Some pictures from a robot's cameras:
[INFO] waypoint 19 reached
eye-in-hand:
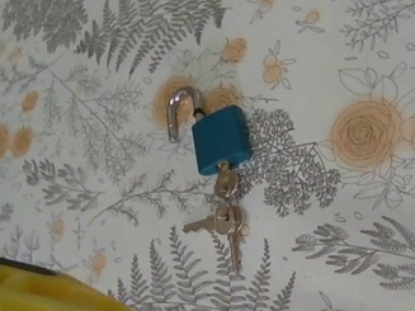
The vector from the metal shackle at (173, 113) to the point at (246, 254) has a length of 0.120 m.
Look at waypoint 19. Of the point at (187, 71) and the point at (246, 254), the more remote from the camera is the point at (187, 71).
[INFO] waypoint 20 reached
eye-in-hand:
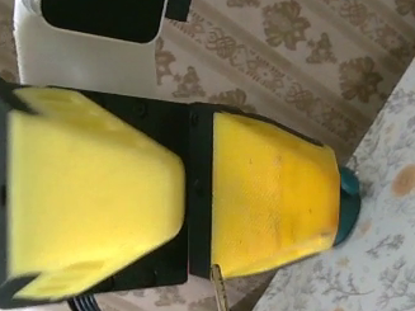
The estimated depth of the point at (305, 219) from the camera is 0.128 m.
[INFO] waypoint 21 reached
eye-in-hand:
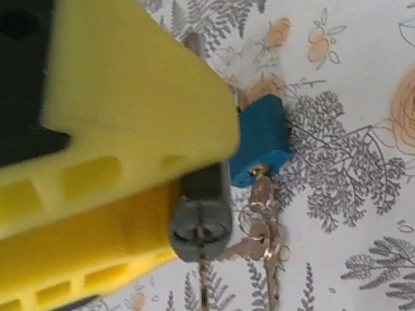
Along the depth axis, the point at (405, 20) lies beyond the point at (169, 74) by 0.126 m.
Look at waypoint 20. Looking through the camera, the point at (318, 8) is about 0.711 m away.
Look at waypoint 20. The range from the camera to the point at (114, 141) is 0.109 m.
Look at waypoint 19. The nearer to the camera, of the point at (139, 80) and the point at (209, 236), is the point at (209, 236).
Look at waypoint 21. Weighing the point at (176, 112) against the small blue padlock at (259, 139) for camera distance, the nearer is the point at (176, 112).
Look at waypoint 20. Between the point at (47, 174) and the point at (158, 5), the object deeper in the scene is the point at (158, 5).
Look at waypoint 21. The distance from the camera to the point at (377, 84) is 0.212 m.
